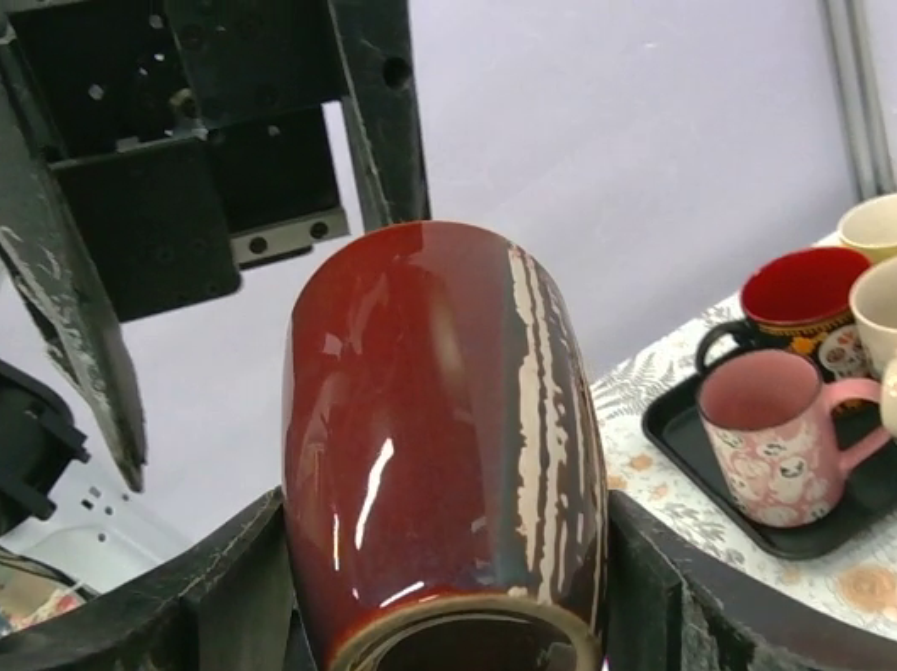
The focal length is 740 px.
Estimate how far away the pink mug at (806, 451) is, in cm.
57.2
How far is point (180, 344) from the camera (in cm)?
75.4
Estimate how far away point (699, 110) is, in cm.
76.6
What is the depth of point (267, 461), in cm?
84.9
